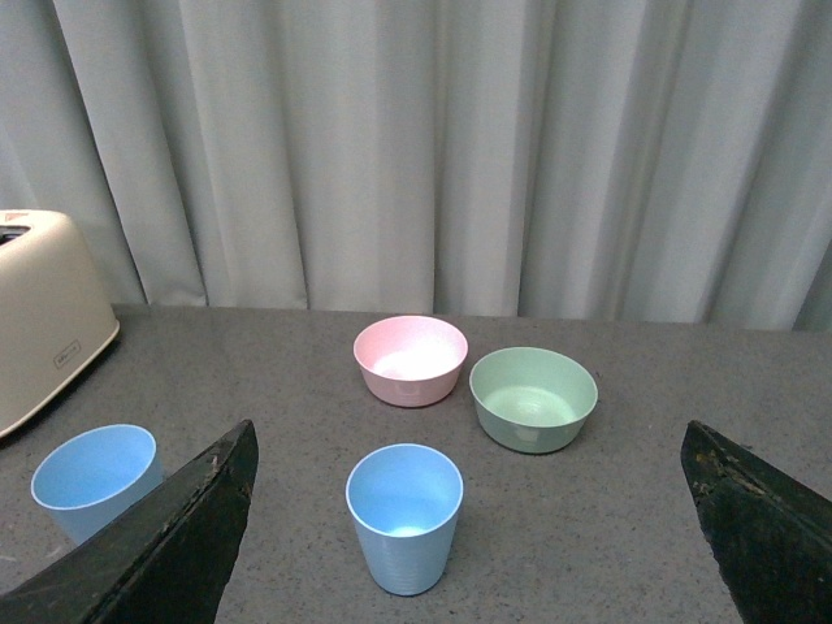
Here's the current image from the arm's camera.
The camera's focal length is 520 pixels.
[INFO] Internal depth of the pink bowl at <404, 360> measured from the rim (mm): 43
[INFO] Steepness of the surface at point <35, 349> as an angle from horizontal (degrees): 88
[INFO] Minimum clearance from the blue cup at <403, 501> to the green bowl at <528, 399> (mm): 98
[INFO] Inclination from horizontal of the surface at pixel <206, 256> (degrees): 89
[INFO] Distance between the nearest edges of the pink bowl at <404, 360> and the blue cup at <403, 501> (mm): 127
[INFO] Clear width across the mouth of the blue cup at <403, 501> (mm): 74
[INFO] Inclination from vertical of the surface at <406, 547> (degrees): 5
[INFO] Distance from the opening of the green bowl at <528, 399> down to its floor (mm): 45
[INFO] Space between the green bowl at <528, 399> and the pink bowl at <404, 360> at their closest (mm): 11
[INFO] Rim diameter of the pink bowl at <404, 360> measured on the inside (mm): 117
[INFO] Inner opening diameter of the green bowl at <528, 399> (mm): 114
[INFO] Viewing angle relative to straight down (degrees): 60
